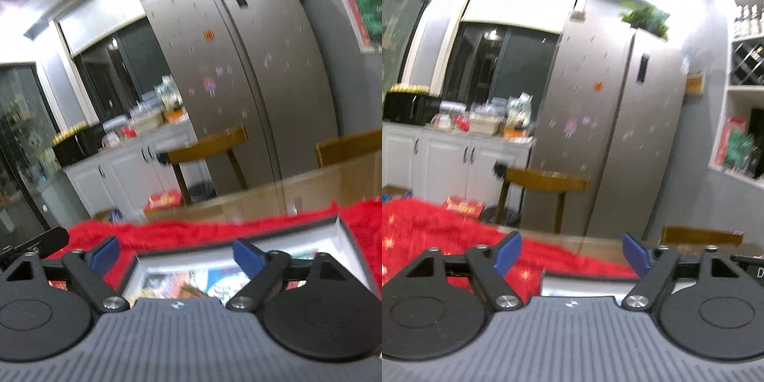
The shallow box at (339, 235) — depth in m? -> approx. 0.24 metres
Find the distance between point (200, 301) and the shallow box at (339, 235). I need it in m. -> approx. 0.27 metres
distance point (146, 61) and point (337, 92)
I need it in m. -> approx. 1.69 metres
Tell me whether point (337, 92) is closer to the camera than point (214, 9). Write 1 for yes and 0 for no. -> 0
